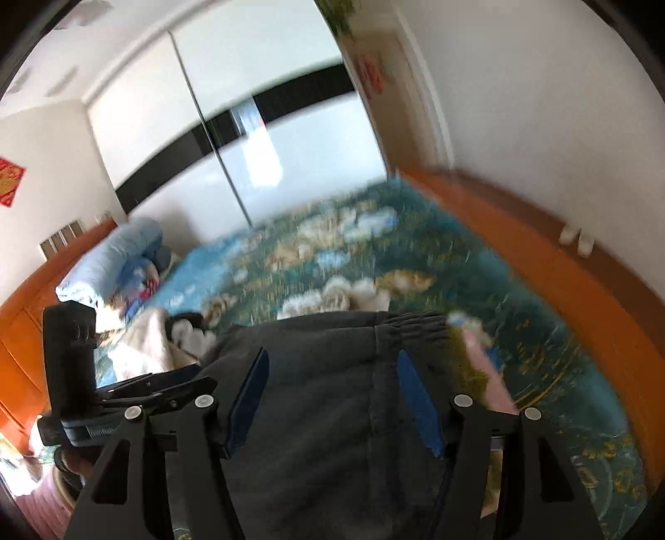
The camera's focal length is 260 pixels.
Operator: Estimate the camera's range to pixel x=377, y=109. Round it.
Robot: around 234 cm
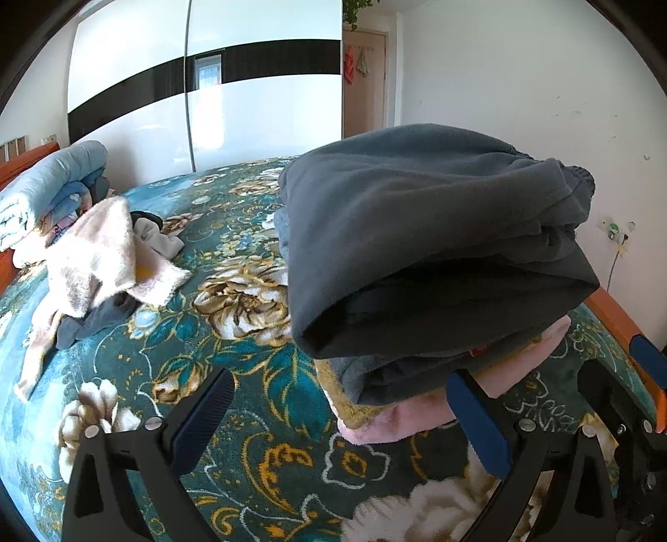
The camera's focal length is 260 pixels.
Operator: Estimate the camera's range to pixel x=433, y=495. Round it.
Robot: around 14 cm
